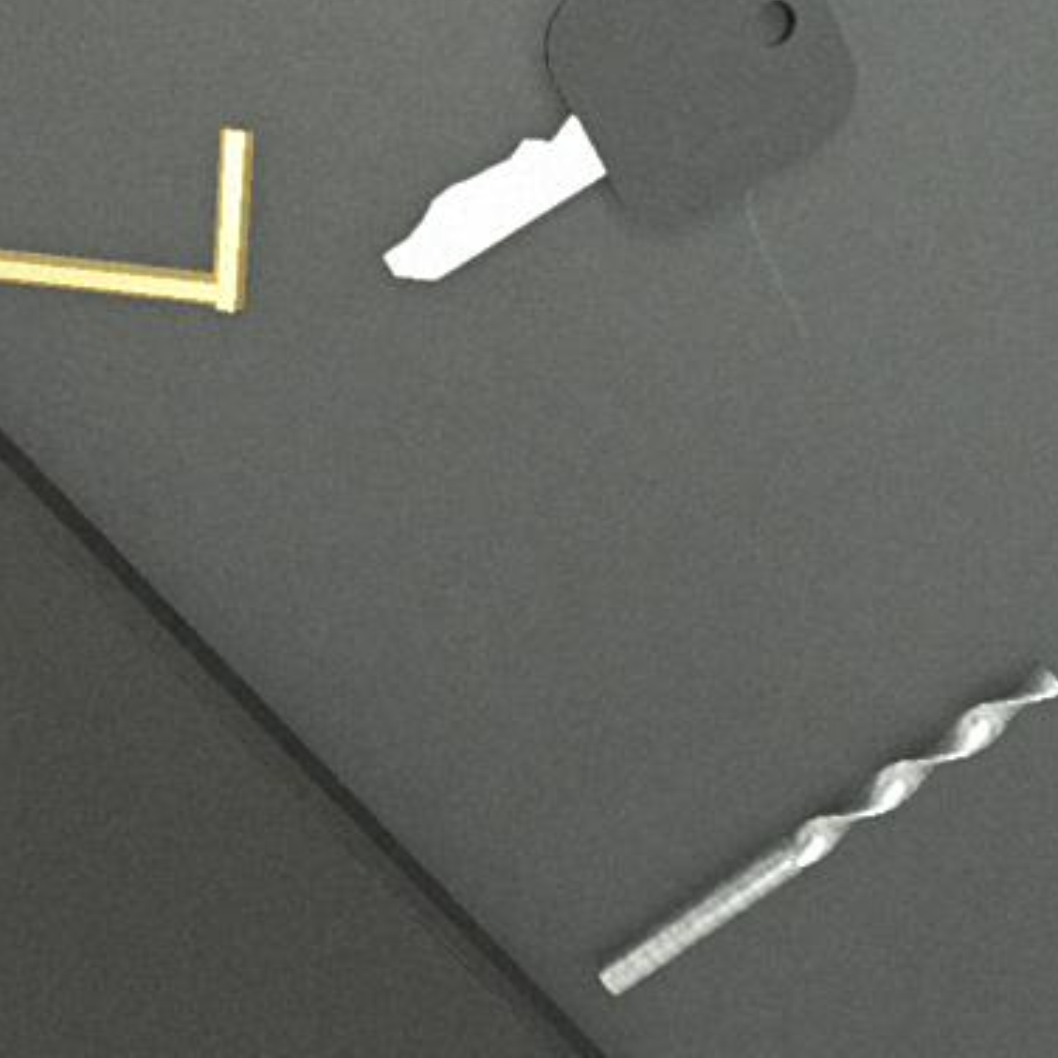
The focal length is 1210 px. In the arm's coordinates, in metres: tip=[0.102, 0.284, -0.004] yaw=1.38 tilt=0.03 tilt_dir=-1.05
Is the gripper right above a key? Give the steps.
Key: at (657, 108)
Where the gripper would land: (478, 586)
Offset right in the image: about 0.013 m
Offset up in the image: about 0.052 m
Image right, in the arm's axes = (cos(yaw), sin(yaw)) = (cos(1.38), sin(1.38)) = (0.190, 0.982)
Image up, in the arm's axes = (-sin(yaw), cos(yaw)) = (-0.982, 0.190)
Move = offset right * image right + offset up * image up = 0.013 * (0.190, 0.982) + 0.052 * (-0.982, 0.190) = (-0.049, 0.023) m
Goal = tip + move = (0.102, 0.284) + (-0.049, 0.023) = (0.053, 0.307) m
Distance to move = sqrt((-0.049)^2 + 0.023^2) = 0.054 m
Lined up (within 0.02 m)? 0.054 >= 0.02, so no
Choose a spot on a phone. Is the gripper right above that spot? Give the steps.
Phone: at (26, 766)
Where the gripper would land: (478, 586)
Offset right in the image: about -0.052 m
Offset up in the image: about -0.021 m
Image right, in the arm's axes = (cos(yaw), sin(yaw)) = (cos(1.38), sin(1.38)) = (0.190, 0.982)
Image up, in the arm's axes = (-sin(yaw), cos(yaw)) = (-0.982, 0.190)
Move = offset right * image right + offset up * image up = -0.052 * (0.190, 0.982) + (-0.021) * (-0.982, 0.190) = (0.011, -0.055) m
Goal = tip + move = (0.102, 0.284) + (0.011, -0.055) = (0.113, 0.229) m
Distance to move = sqrt(0.011^2 + (-0.055)^2) = 0.056 m
Lined up (within 0.02 m)? 0.056 >= 0.02, so no
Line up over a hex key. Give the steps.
Hex key: at (66, 268)
Where the gripper would land: (478, 586)
Offset right in the image: about -0.044 m
Offset up in the image: about 0.035 m
Image right, in the arm's axes = (cos(yaw), sin(yaw)) = (cos(1.38), sin(1.38)) = (0.190, 0.982)
Image up, in the arm's axes = (-sin(yaw), cos(yaw)) = (-0.982, 0.190)
Move = offset right * image right + offset up * image up = -0.044 * (0.190, 0.982) + 0.035 * (-0.982, 0.190) = (-0.043, -0.037) m
Goal = tip + move = (0.102, 0.284) + (-0.043, -0.037) = (0.059, 0.247) m
Distance to move = sqrt((-0.043)^2 + (-0.037)^2) = 0.057 m
Lined up to begin with (within 0.02 m)? 0.057 >= 0.02, so no
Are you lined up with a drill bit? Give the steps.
Drill bit: at (814, 837)
Where the gripper would land: (478, 586)
Offset right in the image: about 0.042 m
Offset up in the image: about -0.032 m
Image right, in the arm's axes = (cos(yaw), sin(yaw)) = (cos(1.38), sin(1.38)) = (0.190, 0.982)
Image up, in the arm's axes = (-sin(yaw), cos(yaw)) = (-0.982, 0.190)
Move = offset right * image right + offset up * image up = 0.042 * (0.190, 0.982) + (-0.032) * (-0.982, 0.190) = (0.039, 0.035) m
Goal = tip + move = (0.102, 0.284) + (0.039, 0.035) = (0.141, 0.319) m
Distance to move = sqrt(0.039^2 + 0.035^2) = 0.052 m
Lined up (within 0.02 m)? 0.052 >= 0.02, so no
